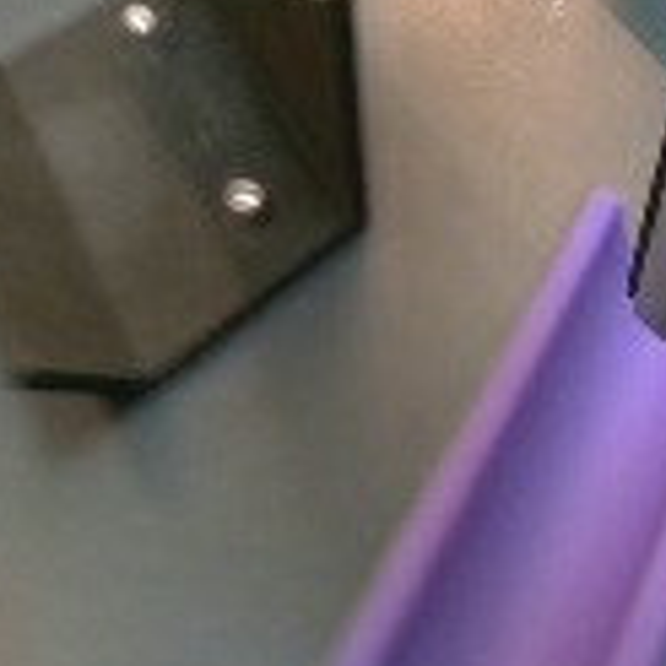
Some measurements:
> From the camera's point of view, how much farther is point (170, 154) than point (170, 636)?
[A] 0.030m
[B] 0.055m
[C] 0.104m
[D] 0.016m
B
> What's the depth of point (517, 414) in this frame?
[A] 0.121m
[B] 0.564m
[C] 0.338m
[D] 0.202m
D
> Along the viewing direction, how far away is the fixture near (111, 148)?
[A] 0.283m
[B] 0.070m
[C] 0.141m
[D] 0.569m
A
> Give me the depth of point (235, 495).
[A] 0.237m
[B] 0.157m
A
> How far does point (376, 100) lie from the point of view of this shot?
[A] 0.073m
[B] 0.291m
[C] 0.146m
B
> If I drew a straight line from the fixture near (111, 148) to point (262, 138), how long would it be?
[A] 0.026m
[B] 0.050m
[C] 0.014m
B
